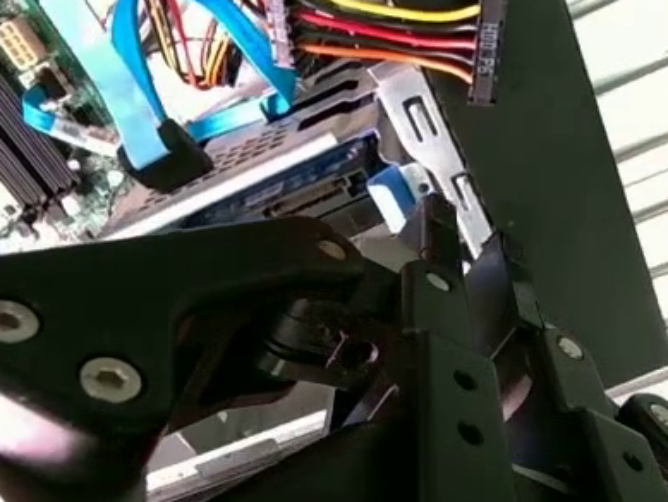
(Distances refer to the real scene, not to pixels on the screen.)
<question>Next, the distance between pixel (346,485) and pixel (364,332).</question>
<answer>Approximately 39 mm.</answer>
<question>Next, the distance between pixel (471,171) and pixel (412,81).</question>
<answer>Approximately 27 mm.</answer>
<question>Next, the distance between pixel (512,134) and pixel (48,480).</question>
<answer>Approximately 136 mm.</answer>
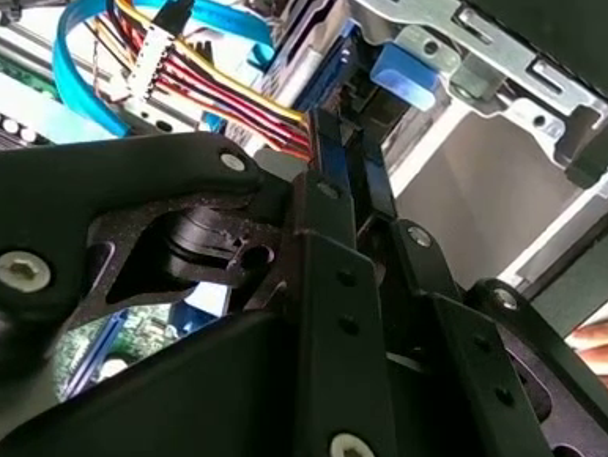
<question>Next, the distance between pixel (410,423) and pixel (323,79).</question>
<answer>Approximately 103 mm.</answer>
<question>Next, the distance between pixel (443,205) and pixel (43,170).</question>
<answer>Approximately 215 mm.</answer>
<question>Next, the distance between pixel (345,326) and pixel (22,79).</question>
<answer>Approximately 273 mm.</answer>
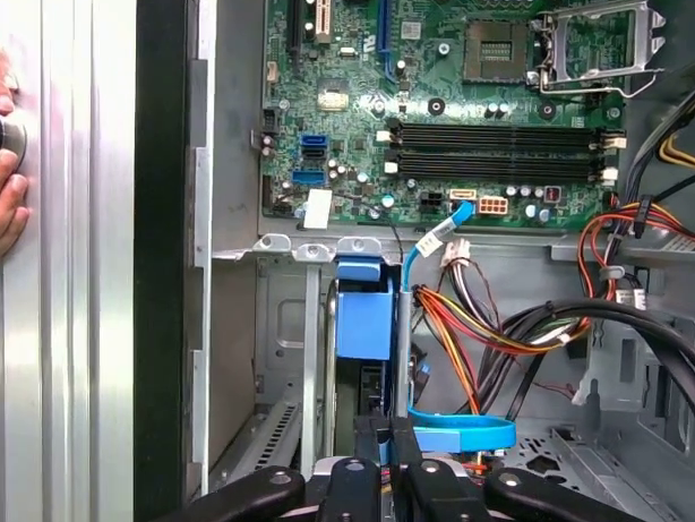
<question>Next, the distance between pixel (266,435) and pixel (199,232).</question>
<answer>Approximately 155 mm.</answer>
<question>Next, the distance between pixel (692,417) and pixel (245,163).</question>
<answer>Approximately 288 mm.</answer>
<question>Next, the distance between pixel (571,253) and pixel (505,409).</question>
<answer>Approximately 122 mm.</answer>
